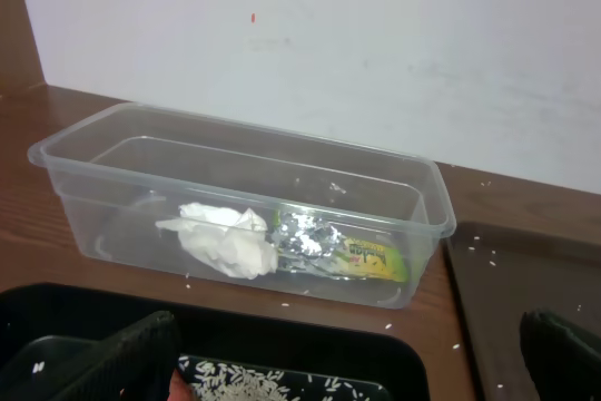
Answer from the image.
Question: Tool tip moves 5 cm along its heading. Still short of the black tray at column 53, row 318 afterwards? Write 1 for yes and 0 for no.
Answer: 1

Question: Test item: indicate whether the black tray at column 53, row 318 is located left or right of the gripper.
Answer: left

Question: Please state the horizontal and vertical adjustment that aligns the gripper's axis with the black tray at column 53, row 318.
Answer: left: 19.7 cm and down: 10.2 cm

